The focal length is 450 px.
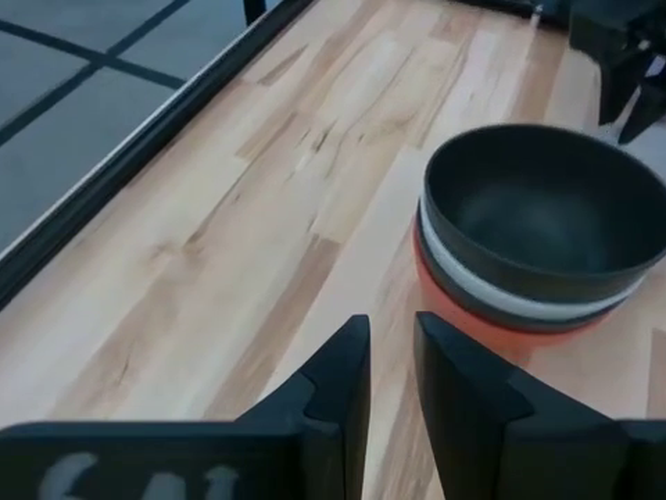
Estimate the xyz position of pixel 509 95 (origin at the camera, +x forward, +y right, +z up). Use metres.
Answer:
(0.534, 0.213, 0.186)

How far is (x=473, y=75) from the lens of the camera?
55.7cm

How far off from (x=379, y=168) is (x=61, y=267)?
307 mm

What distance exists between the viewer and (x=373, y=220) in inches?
16.68

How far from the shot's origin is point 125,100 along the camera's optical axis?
187.3 cm

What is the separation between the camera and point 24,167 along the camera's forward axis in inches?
65.28

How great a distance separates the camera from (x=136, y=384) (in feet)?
1.100

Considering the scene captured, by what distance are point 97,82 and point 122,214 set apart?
6.070 feet

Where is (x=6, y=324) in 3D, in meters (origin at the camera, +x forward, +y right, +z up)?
(0.363, -0.260, -0.059)

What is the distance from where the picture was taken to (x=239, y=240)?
1.346 ft

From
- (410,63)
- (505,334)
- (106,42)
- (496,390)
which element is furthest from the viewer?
(106,42)

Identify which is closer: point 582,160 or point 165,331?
point 582,160

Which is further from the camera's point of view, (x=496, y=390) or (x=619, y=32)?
(x=619, y=32)

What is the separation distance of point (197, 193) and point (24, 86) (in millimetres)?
2008

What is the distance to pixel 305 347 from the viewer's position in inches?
13.80

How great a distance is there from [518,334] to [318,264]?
0.597 feet

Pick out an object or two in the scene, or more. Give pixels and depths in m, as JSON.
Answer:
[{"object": "black bowl", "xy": [548, 209], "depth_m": 0.332}]

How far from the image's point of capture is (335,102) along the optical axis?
525 millimetres
